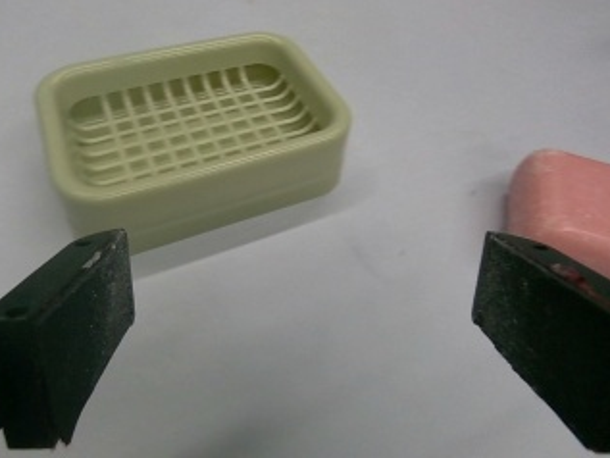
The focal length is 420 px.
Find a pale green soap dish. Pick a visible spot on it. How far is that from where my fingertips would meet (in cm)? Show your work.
Where the fingertips would meet: at (299, 255), depth: about 11.4 cm
Pale green soap dish: at (197, 129), depth: about 18.6 cm
Forward = object depth - fingertip depth = 18.6 - 11.4 = 7.2 cm
Right of the fingertips: about -3.9 cm
Down from the fingertips: about -5.1 cm
Straight-line distance = sqrt(forward^2 + right^2 + down^2) = sqrt(7.2^2 + (-3.9)^2 + (-5.1)^2) = 9.6 cm
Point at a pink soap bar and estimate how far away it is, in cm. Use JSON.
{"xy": [591, 206], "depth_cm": 15.9}
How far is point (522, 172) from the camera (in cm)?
18.1
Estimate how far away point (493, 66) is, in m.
0.262
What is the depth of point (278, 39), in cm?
20.5
